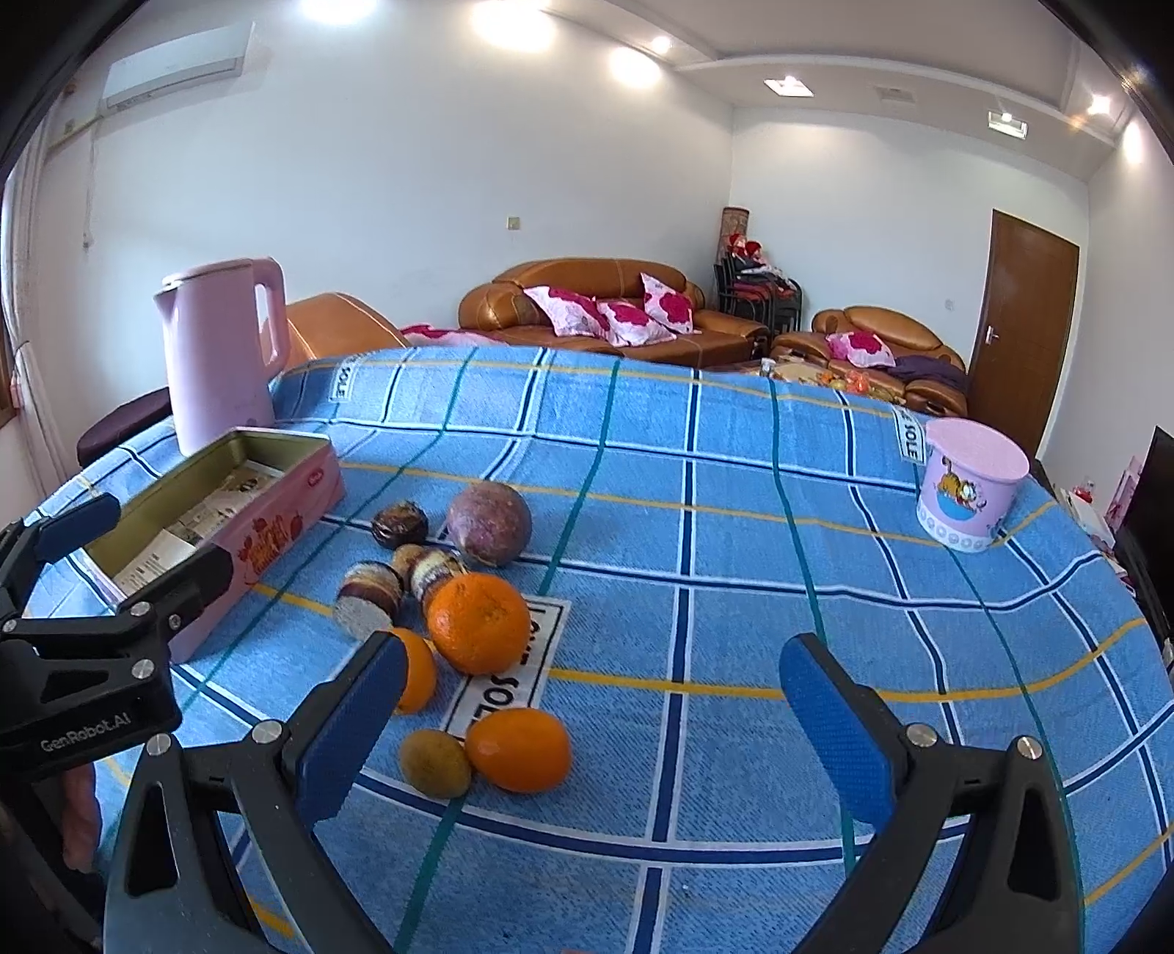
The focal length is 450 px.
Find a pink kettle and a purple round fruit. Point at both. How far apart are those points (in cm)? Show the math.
Pink kettle: at (218, 369), depth ≈ 34.2 cm
Purple round fruit: at (491, 525), depth ≈ 23.7 cm
Difference in the image plane ≈ 38.1 cm
Depth difference = 34.2 - 23.7 = 10.5 cm
Total distance = √(difference in the image plane² + depth difference²) = √(38.1² + 10.5²) = 39.5 cm
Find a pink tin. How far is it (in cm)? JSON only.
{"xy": [976, 468], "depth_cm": 24.8}
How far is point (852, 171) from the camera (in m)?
2.648
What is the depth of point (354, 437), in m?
0.406
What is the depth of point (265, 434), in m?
0.311
